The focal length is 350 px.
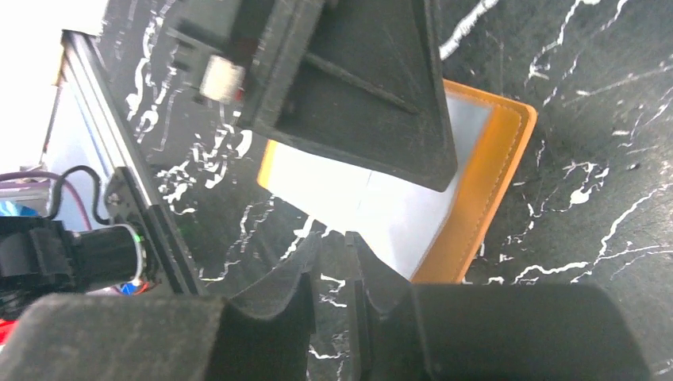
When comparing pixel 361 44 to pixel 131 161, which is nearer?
pixel 361 44

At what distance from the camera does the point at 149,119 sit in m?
0.356

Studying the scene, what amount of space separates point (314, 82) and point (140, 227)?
0.353 metres

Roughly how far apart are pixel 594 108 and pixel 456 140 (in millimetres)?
56

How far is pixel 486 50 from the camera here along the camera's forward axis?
159 millimetres

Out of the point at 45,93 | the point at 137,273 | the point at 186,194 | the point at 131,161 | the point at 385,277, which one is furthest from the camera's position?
the point at 45,93

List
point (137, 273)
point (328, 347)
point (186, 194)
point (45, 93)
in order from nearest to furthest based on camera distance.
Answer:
point (328, 347) → point (186, 194) → point (137, 273) → point (45, 93)

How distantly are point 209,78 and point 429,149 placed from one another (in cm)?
7.8

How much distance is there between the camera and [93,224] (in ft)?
1.470

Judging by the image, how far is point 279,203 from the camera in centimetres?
25.1

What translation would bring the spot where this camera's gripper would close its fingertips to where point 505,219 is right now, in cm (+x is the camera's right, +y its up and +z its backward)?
(8.1, 0.7, -1.2)

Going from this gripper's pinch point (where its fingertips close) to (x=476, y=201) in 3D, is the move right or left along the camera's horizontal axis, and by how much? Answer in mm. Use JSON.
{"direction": "right", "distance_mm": 57}

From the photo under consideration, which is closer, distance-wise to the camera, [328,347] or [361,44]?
[361,44]

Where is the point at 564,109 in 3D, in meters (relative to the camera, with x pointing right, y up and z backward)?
(0.096, 0.036, -0.143)

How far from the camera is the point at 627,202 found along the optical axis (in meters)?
0.134

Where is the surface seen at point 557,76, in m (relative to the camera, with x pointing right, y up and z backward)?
(0.093, 0.050, -0.144)

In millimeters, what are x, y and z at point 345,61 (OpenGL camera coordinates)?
(2, 37, -97)

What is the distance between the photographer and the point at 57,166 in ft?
1.800

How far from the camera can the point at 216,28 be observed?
2.86 inches

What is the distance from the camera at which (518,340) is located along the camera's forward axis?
3.0cm

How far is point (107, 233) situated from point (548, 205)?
38.8cm

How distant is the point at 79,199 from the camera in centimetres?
44.1

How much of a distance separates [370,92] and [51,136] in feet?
2.151

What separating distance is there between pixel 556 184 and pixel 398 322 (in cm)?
13.8

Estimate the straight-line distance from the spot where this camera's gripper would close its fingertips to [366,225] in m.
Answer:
0.041

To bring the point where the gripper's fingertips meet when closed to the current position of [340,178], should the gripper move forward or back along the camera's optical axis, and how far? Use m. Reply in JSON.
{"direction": "forward", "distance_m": 0.049}

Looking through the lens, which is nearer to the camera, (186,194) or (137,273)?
(186,194)
